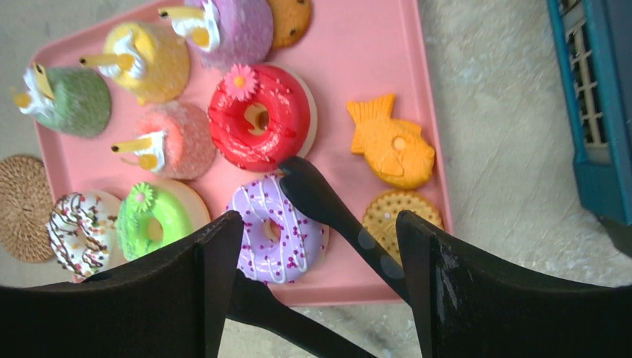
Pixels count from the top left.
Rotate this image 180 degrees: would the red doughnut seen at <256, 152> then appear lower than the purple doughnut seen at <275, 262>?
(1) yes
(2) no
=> (1)
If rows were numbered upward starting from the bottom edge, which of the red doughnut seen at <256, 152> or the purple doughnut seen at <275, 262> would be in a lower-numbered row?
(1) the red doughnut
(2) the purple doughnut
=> (2)
